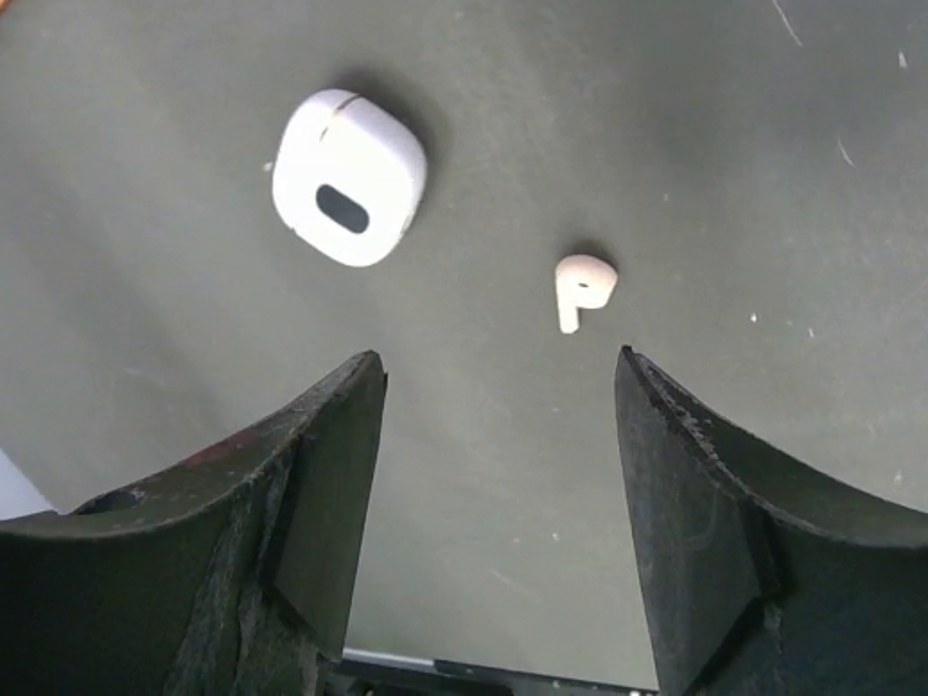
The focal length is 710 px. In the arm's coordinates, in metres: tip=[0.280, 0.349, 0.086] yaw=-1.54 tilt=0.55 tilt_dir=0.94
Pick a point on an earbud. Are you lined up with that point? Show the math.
Earbud: pixel (586, 282)
Going straight down, the gripper lands at: (608, 226)
Gap right in the picture ~ -0.001 m
Gap up in the picture ~ -0.013 m
Picture right, in the arm's axes = (cos(yaw), sin(yaw)) = (cos(-1.54), sin(-1.54)) = (0.031, -1.000)
Picture up, in the arm's axes = (-sin(yaw), cos(yaw)) = (1.000, 0.031)
Move = gap right * picture right + gap up * picture up = -0.001 * (0.031, -1.000) + (-0.013) * (1.000, 0.031) = (-0.013, 0.001) m
Goal = tip + move = (0.280, 0.349) + (-0.013, 0.001) = (0.267, 0.350) m
Length of the move = sqrt((-0.013)**2 + 0.001**2) = 0.013 m
Lined up (within 0.02 m)? 0.013 < 0.02, so yes
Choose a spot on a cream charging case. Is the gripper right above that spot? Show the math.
Cream charging case: pixel (347, 165)
Going straight down, the gripper lands at: (608, 226)
Gap right in the picture ~ -0.072 m
Gap up in the picture ~ 0.015 m
Picture right, in the arm's axes = (cos(yaw), sin(yaw)) = (cos(-1.54), sin(-1.54)) = (0.031, -1.000)
Picture up, in the arm's axes = (-sin(yaw), cos(yaw)) = (1.000, 0.031)
Move = gap right * picture right + gap up * picture up = -0.072 * (0.031, -1.000) + 0.015 * (1.000, 0.031) = (0.013, 0.072) m
Goal = tip + move = (0.280, 0.349) + (0.013, 0.072) = (0.293, 0.421) m
Length of the move = sqrt(0.013**2 + 0.072**2) = 0.073 m
Lined up (within 0.02 m)? 0.073 >= 0.02, so no
